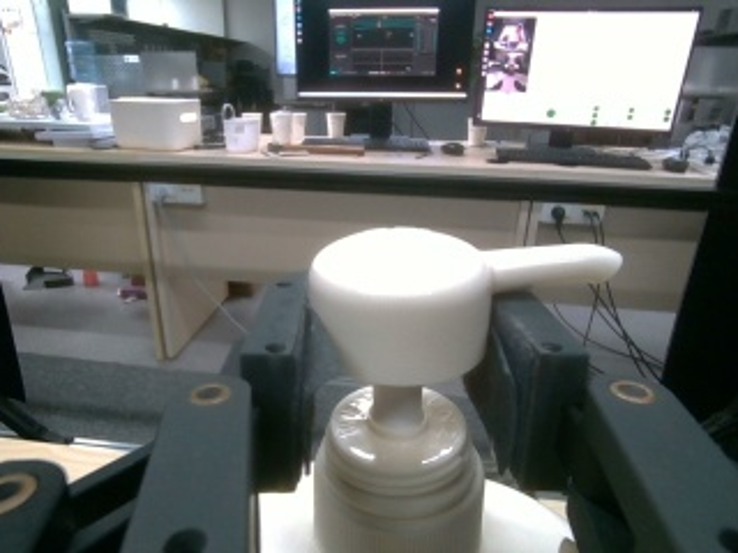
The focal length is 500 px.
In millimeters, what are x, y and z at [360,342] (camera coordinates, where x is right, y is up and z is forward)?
(-1, -11, 81)

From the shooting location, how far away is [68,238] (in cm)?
162.8

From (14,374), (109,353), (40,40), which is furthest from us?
(40,40)

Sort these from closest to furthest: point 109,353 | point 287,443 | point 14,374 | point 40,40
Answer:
point 287,443 → point 14,374 → point 109,353 → point 40,40

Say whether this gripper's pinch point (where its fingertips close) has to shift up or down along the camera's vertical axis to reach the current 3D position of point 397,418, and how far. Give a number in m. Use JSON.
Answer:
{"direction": "down", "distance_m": 0.019}

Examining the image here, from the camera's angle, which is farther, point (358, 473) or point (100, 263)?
point (100, 263)

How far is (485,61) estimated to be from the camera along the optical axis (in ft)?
5.251

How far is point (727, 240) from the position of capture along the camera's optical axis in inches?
41.30

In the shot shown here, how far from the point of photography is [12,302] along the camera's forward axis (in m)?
2.098

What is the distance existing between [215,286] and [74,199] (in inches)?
23.87

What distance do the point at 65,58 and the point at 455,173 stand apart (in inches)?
170.28

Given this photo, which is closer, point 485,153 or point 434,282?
point 434,282

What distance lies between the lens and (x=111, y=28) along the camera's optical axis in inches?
160.32

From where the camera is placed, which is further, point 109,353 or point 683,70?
point 109,353

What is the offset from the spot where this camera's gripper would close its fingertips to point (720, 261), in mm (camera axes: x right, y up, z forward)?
(728, 38, 957)

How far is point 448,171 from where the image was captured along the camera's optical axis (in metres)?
1.010

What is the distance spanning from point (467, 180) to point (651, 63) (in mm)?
921

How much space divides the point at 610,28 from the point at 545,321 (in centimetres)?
172.3

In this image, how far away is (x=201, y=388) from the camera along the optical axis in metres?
0.069

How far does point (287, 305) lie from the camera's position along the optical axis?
0.293 feet

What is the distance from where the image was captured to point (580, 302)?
1.535 meters

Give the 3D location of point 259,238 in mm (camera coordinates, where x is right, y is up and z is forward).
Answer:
(-349, 121, 1581)

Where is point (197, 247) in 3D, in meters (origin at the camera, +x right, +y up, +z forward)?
(-0.559, 0.094, 1.607)

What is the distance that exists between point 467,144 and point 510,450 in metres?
1.847

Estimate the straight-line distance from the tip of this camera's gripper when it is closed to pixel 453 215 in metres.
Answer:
1.456

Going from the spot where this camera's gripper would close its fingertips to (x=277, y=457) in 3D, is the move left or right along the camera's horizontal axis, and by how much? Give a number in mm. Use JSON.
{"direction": "left", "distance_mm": 18}

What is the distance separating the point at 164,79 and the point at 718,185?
463.6 cm
